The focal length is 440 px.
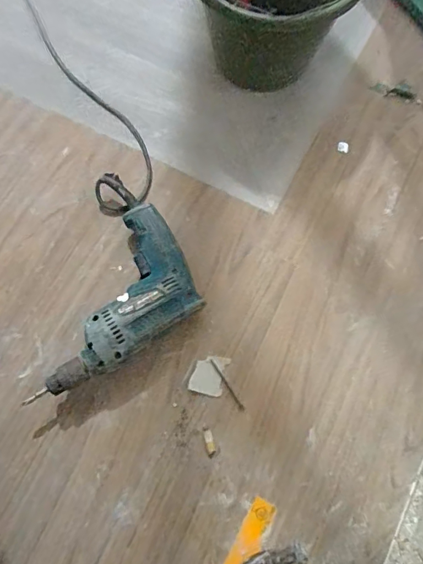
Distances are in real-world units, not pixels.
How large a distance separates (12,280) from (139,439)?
0.923 feet

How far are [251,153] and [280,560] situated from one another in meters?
0.532

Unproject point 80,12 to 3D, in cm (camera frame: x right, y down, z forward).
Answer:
(-23.0, -47.3, 76.7)

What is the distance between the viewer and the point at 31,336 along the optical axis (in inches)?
22.90

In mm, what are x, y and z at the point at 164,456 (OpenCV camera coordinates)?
(-57, 214, 534)

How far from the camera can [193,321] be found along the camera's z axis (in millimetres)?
579

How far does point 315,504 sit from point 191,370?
215 millimetres

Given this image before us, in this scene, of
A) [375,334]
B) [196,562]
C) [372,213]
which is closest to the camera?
[196,562]

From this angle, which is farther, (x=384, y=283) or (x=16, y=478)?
(x=384, y=283)

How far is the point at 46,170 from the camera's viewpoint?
0.663 metres

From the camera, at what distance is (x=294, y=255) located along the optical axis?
0.607 metres

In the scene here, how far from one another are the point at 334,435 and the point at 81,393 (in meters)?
0.321

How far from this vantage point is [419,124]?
665 millimetres

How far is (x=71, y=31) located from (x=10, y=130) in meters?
0.221

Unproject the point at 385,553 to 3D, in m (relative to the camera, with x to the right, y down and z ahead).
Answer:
(0.198, 0.309, 0.496)

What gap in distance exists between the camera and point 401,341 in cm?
56.2

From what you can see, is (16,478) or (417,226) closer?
(16,478)

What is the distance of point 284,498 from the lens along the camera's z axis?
0.518m

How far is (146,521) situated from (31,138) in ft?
1.861

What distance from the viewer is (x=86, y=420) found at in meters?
0.547

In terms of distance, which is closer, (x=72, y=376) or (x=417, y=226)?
(x=72, y=376)

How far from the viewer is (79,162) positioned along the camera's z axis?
66.5cm

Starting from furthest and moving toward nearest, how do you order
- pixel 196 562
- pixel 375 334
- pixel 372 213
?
pixel 372 213
pixel 375 334
pixel 196 562
